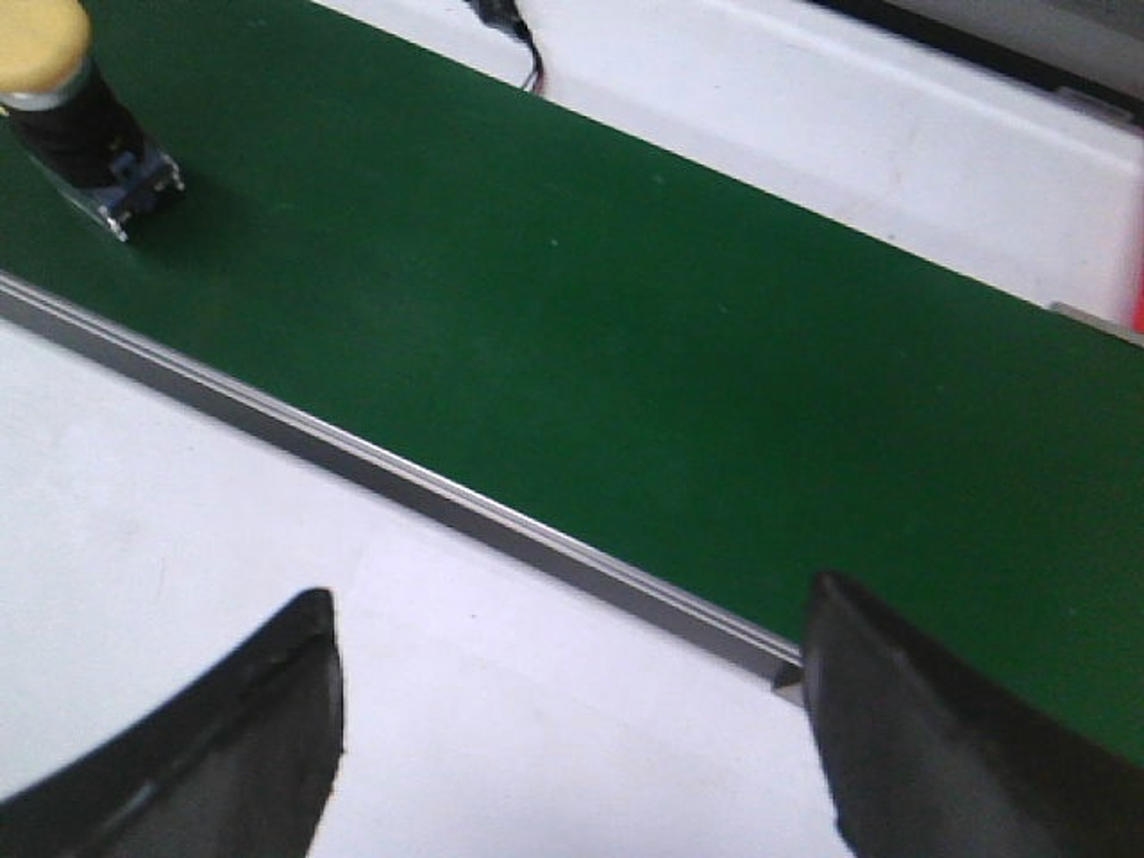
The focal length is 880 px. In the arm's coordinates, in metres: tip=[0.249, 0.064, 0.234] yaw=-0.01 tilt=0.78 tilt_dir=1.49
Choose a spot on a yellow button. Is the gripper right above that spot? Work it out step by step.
Yellow button: at (45, 34)
Where the gripper would land: (552, 747)
Error right in the image ≈ -0.131 m
Error up in the image ≈ 0.163 m
Image right, in the arm's axes = (cos(yaw), sin(yaw)) = (cos(-0.01), sin(-0.01)) = (1.000, -0.010)
Image up, in the arm's axes = (-sin(yaw), cos(yaw)) = (0.010, 1.000)
Move = error right · image right + error up · image up = -0.131 · (1.000, -0.010) + 0.163 · (0.010, 1.000) = (-0.129, 0.164) m
New position = tip + move = (0.249, 0.064) + (-0.129, 0.164) = (0.120, 0.228) m
Distance to move = √((-0.129)² + 0.164²) = 0.209 m
Lined up (within 0.02 m)? 0.209 ≥ 0.02, so no
